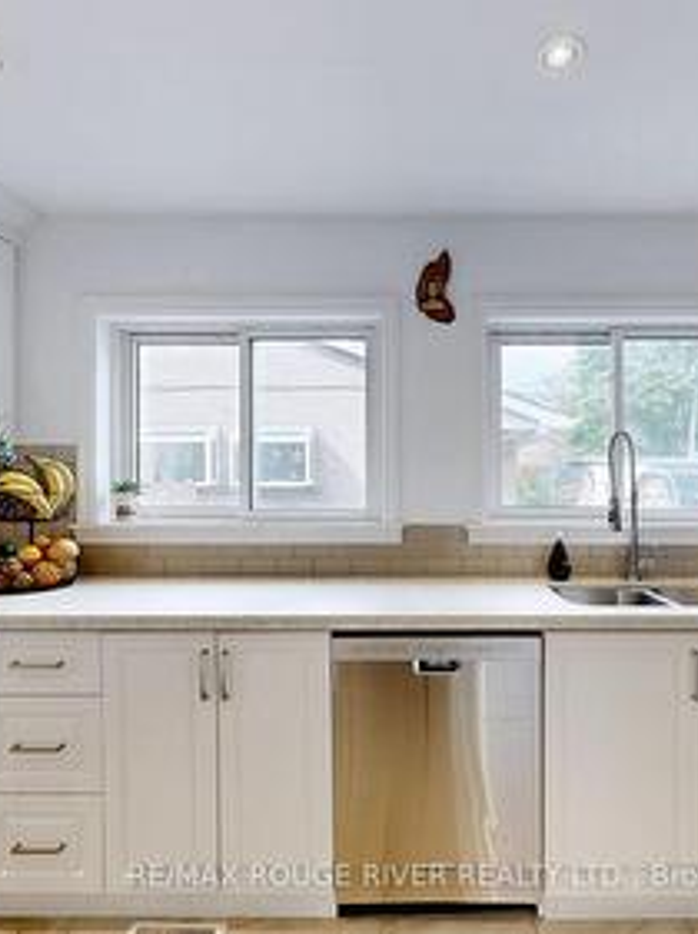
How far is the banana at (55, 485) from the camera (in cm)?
267.0
